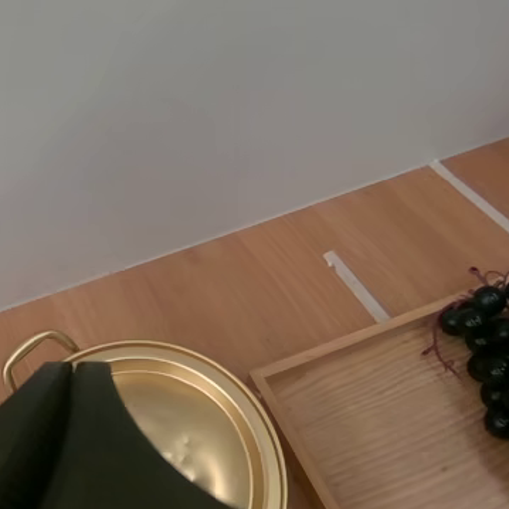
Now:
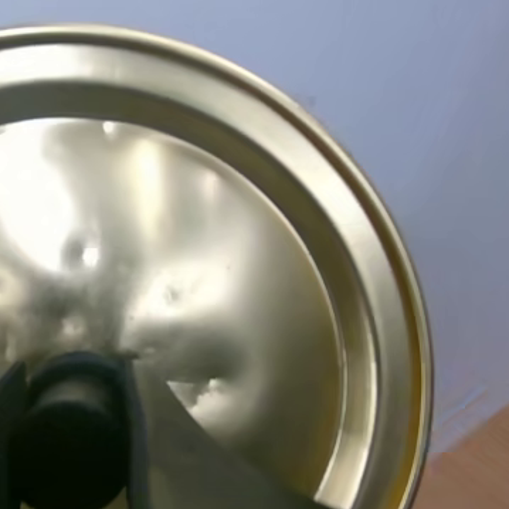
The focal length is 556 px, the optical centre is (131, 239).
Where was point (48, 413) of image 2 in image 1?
moved
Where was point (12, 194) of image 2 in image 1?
out of view
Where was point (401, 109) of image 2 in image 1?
out of view
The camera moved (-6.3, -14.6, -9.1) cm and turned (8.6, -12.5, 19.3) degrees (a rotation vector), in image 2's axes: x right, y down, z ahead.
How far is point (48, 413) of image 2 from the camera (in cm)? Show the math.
Match in image 1: it moved, so can't triangulate
Estimated depth ≈ 10.7 cm
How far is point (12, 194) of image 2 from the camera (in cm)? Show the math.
Match in image 1: out of view, so can't triangulate
Estimated depth ≈ 15.8 cm
